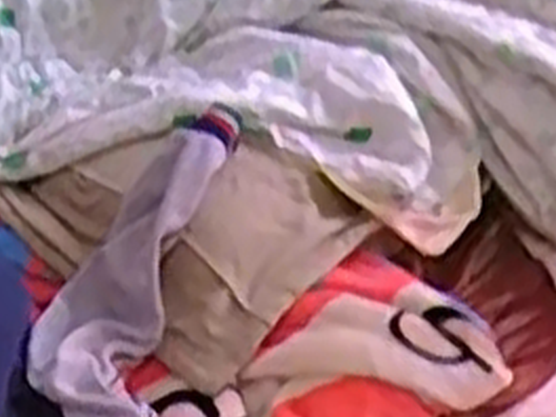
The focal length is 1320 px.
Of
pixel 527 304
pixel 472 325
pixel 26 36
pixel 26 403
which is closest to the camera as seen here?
pixel 26 403

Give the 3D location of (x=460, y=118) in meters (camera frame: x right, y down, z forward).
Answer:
(0.191, -0.094, 1.406)

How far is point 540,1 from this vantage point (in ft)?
4.952

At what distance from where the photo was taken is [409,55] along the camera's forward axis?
1434 millimetres

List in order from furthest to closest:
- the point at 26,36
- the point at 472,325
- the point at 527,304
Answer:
the point at 26,36 → the point at 527,304 → the point at 472,325

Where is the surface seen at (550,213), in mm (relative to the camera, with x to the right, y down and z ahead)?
(286, 5, 1418)

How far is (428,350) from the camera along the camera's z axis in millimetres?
1219

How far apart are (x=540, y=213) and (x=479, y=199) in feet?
0.240

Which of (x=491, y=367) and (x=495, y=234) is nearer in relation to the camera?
(x=491, y=367)

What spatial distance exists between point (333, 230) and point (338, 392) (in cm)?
18.2

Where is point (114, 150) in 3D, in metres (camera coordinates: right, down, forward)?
(-0.172, -0.061, 1.382)

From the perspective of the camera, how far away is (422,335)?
1223 mm

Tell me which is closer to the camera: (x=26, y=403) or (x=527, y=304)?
(x=26, y=403)

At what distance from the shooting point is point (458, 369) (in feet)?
4.004

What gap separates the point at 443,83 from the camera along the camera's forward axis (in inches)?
56.37

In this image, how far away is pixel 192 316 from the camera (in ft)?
4.042

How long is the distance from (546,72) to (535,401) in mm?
351

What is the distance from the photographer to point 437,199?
53.90 inches

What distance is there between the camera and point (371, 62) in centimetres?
145.5

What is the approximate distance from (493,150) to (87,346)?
51.1 centimetres

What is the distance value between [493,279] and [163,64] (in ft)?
1.420

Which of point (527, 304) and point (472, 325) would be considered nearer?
point (472, 325)

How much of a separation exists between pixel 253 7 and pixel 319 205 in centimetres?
29.6
